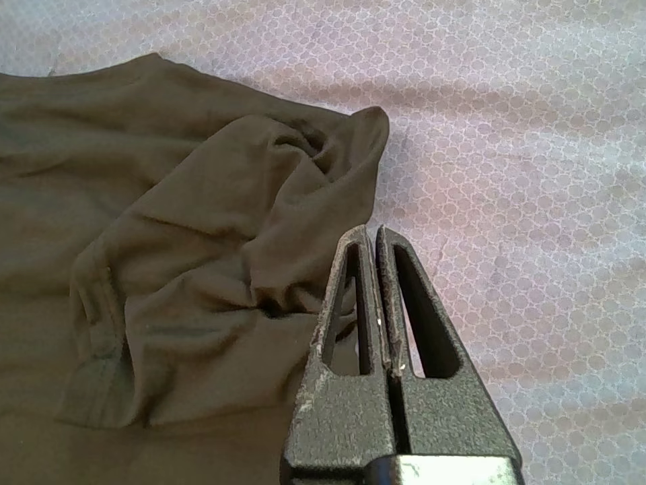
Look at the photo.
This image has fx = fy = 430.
Find the distance between the point at (316, 42) and the camera. -> About 0.278 m.
Please report the distance between the lens and the point at (196, 31). -> About 0.305 m.
Depth difference? the point at (91, 287) vs. the point at (298, 199). -> About 0.041 m.
